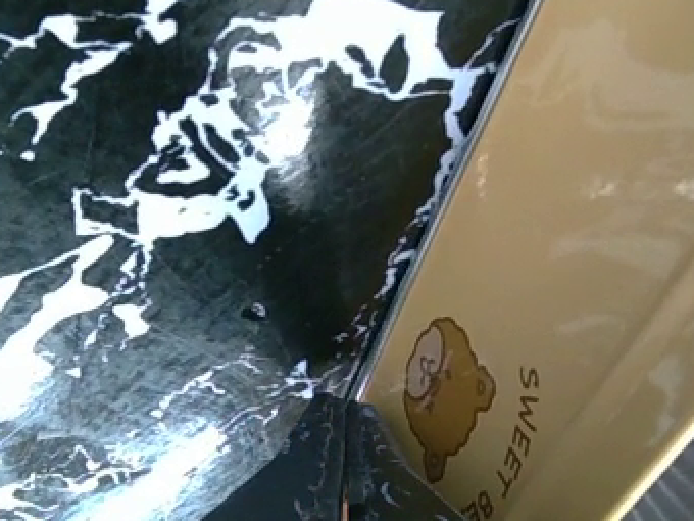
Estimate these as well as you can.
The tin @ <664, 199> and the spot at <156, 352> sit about 8.5 cm from each other.
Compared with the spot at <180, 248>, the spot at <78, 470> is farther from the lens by 2.7 cm.
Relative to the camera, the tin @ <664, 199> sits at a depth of 8.3 cm.
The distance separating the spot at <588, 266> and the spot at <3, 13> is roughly 7.3 cm.
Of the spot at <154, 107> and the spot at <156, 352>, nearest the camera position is the spot at <154, 107>.
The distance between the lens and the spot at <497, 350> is 10.9 cm.
